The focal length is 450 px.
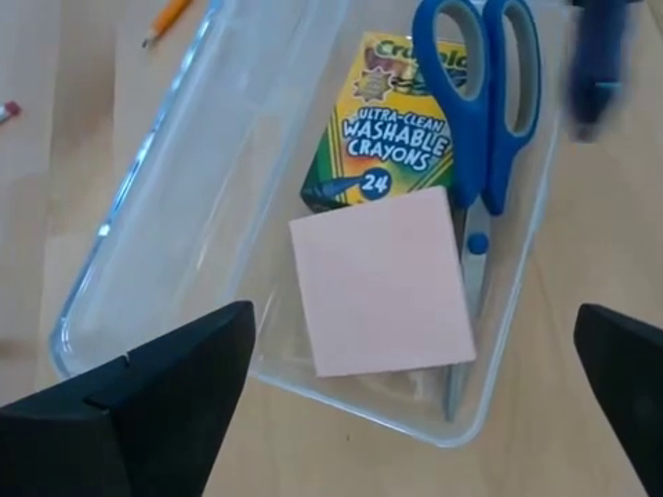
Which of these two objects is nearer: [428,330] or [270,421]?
[428,330]

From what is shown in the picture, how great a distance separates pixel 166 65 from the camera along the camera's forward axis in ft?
1.029

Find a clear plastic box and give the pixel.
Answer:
(134, 298)

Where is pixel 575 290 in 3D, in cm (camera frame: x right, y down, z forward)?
(11.5, 2.0, 20.1)

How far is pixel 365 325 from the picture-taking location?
0.201 metres

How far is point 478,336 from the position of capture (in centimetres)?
20.7

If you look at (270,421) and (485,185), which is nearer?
(485,185)

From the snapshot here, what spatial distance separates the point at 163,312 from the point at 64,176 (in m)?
0.127

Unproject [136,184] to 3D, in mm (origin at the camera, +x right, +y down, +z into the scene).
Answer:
(-121, -40, 290)

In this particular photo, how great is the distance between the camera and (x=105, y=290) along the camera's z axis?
27.2 centimetres

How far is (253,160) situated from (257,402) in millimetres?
137

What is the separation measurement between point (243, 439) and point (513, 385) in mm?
132

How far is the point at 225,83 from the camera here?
29.5 centimetres

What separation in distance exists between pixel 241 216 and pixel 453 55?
0.142m

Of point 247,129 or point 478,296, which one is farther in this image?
point 247,129

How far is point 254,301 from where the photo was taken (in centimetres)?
24.4

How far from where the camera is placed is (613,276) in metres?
0.197

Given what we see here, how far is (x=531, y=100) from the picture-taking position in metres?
0.216
